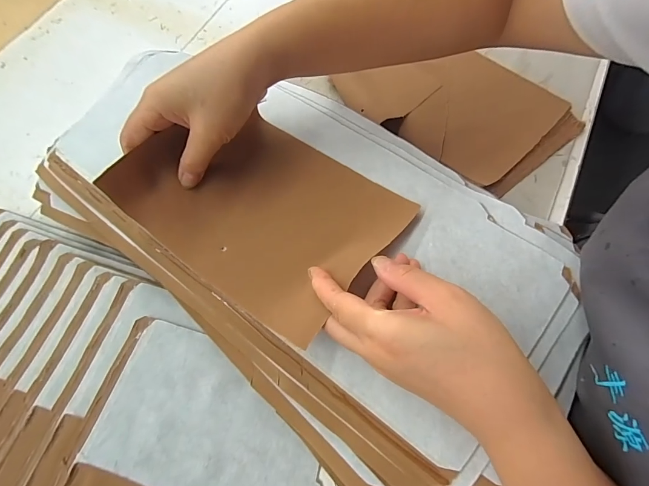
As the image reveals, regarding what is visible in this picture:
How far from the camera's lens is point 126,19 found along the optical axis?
0.45 m

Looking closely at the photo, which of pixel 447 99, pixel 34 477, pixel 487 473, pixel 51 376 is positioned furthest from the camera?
pixel 447 99

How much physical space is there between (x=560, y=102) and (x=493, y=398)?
0.32m

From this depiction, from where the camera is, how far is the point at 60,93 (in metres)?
0.40

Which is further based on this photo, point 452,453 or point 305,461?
point 305,461

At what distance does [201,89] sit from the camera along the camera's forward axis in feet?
0.75

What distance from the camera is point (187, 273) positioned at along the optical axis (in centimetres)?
26.6

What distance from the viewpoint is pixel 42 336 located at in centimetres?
29.1

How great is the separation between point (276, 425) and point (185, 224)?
16.4 cm

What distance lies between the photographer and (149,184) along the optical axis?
265 mm

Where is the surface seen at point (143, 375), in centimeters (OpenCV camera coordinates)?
(-14.0, 10.2, 27.6)

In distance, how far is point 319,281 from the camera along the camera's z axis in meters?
0.23

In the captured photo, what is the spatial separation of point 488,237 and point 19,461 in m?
0.37

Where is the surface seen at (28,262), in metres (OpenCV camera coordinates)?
(-0.261, 0.017, 0.316)

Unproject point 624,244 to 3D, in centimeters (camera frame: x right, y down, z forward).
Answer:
(15.8, 0.1, 18.9)

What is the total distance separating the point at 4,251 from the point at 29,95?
0.633ft

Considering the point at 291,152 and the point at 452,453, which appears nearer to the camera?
the point at 452,453

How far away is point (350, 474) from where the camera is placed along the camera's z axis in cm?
23.7

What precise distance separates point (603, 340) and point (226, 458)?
24.9 centimetres

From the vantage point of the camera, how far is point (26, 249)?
1.043 feet

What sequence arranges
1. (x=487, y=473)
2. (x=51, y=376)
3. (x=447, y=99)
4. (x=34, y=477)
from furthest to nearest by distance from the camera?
(x=447, y=99) → (x=51, y=376) → (x=34, y=477) → (x=487, y=473)

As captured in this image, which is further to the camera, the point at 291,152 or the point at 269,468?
the point at 291,152

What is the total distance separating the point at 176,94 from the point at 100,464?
0.854 ft
